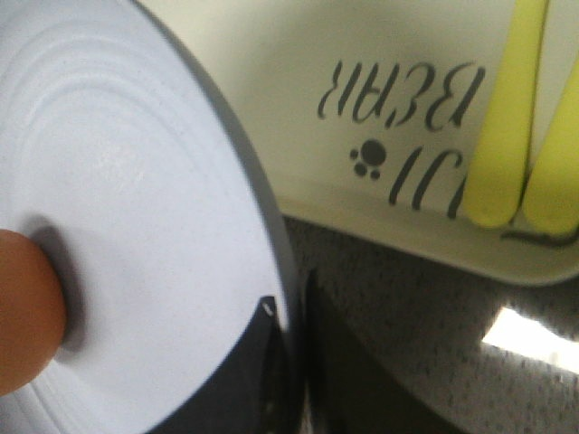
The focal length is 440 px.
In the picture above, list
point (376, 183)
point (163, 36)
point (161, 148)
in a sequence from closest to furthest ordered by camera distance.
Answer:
point (163, 36) < point (161, 148) < point (376, 183)

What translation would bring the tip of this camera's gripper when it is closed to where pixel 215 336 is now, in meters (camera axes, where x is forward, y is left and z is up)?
(0.015, 0.024, -0.007)

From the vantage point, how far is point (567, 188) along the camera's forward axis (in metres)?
0.174

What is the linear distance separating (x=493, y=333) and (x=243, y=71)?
20.2 centimetres

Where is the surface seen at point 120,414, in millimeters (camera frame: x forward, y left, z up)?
(160, 59, -74)

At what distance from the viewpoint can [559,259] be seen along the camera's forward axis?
0.579 feet

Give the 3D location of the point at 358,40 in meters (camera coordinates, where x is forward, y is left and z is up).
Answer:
(0.235, -0.038, 0.087)

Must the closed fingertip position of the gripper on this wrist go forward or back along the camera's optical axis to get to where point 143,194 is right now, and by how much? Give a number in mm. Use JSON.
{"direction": "forward", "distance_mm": 26}

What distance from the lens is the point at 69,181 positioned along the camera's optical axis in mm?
163

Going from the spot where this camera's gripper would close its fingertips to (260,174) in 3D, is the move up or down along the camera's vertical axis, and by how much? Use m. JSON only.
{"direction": "up", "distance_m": 0.039}

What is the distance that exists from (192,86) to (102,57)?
1.75 inches

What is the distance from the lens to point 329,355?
0.082m

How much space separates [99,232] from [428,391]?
16.5 cm

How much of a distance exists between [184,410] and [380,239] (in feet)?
0.538

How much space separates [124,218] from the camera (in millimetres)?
150

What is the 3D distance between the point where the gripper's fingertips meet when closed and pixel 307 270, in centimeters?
13.8

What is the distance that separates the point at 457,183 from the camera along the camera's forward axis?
0.203 metres

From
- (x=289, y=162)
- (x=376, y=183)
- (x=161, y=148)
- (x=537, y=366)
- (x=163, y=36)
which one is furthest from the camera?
(x=289, y=162)

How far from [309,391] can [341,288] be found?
0.162 meters

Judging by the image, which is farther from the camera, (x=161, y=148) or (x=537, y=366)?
(x=537, y=366)

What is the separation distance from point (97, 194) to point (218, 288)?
0.198ft

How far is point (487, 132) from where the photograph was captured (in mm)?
193

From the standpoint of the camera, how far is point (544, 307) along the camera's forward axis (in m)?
0.187

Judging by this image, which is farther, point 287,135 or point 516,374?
point 287,135

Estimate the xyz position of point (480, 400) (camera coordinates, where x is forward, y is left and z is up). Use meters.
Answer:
(0.200, -0.086, -0.087)

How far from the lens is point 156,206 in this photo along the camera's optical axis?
0.459ft
